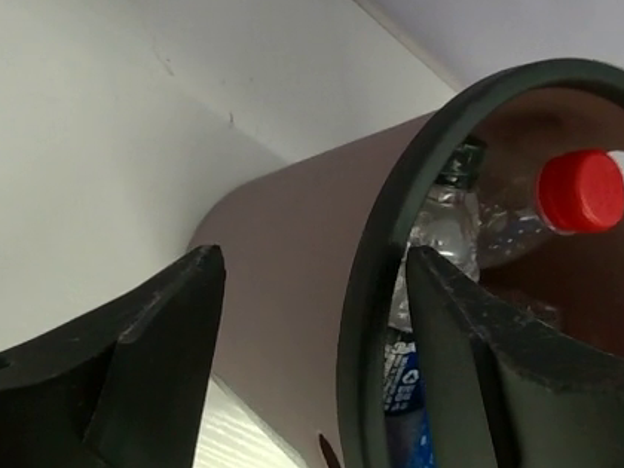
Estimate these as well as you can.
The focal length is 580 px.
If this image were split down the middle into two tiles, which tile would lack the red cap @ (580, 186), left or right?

left

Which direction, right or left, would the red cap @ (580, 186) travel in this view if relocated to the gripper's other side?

left

